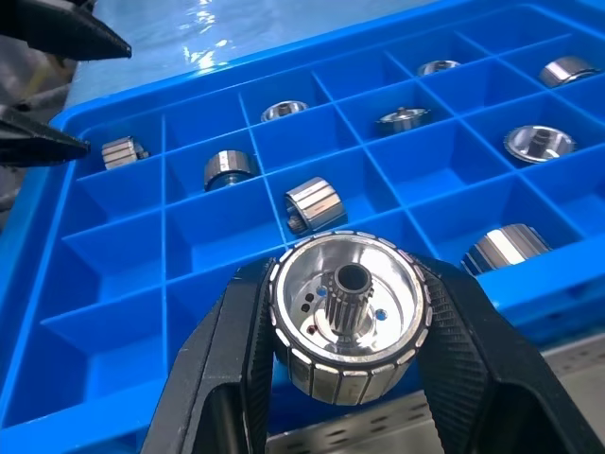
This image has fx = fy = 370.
In the actual world, the metal roller at (x=348, y=319) is how far from point (x=14, y=329)? (Unit: cm) About 14.0 cm.
In the actual world, point (x=511, y=107) is how far from point (x=354, y=120)? (Unit: cm) About 8.9 cm.
In the actual world, point (x=91, y=291) is how far from point (x=423, y=166)? (Unit: cm) About 19.7 cm.
In the actual world, point (x=454, y=183) is how far from point (x=546, y=318)? (Unit: cm) About 10.5 cm.
Tell me the distance from the viewpoint to the metal roller at (x=348, y=319). (Unit: cm) About 7.4 cm.
